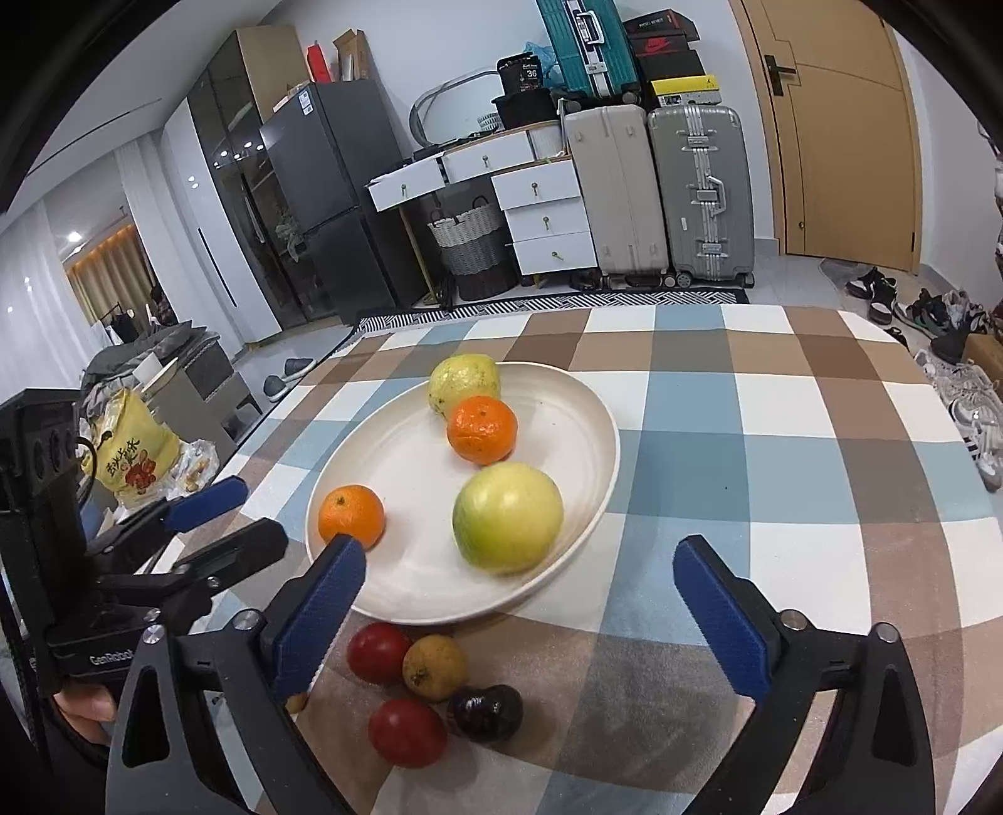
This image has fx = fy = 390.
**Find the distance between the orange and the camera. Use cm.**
21.4 centimetres

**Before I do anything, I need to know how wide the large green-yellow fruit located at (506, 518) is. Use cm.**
5.5 centimetres

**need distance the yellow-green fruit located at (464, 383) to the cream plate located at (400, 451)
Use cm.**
8.2 centimetres

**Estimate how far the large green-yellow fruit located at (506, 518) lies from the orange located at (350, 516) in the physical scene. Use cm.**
10.6 centimetres

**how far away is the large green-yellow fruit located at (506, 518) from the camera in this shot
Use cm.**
17.4 centimetres

